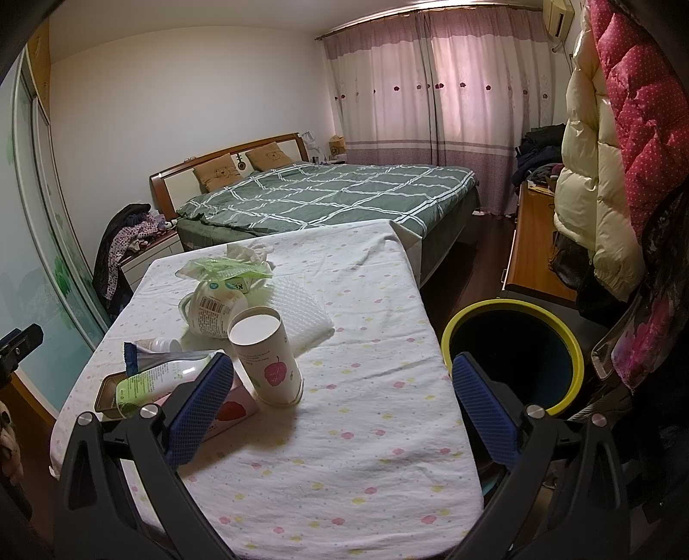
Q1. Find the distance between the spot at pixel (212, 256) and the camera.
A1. 57.6cm

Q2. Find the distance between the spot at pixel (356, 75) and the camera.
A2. 271.0cm

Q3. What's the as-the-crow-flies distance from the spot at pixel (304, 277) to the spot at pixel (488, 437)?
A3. 41.4cm

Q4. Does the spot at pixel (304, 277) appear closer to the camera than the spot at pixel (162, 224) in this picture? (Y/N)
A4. Y

